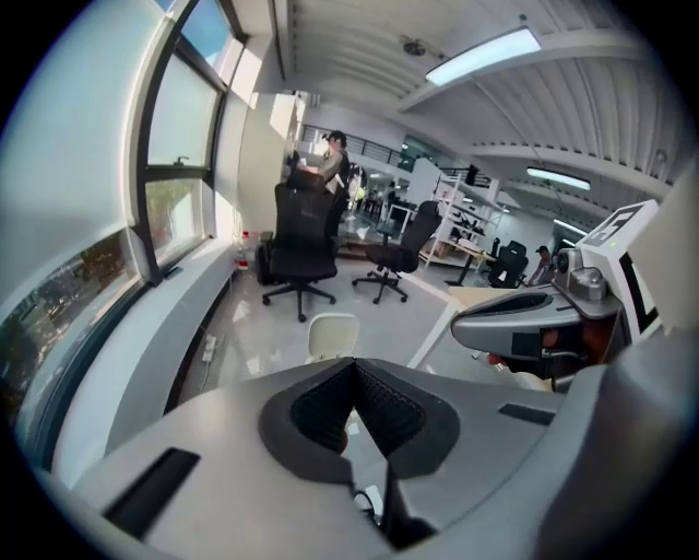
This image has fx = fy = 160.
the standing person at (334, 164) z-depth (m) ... 1.5
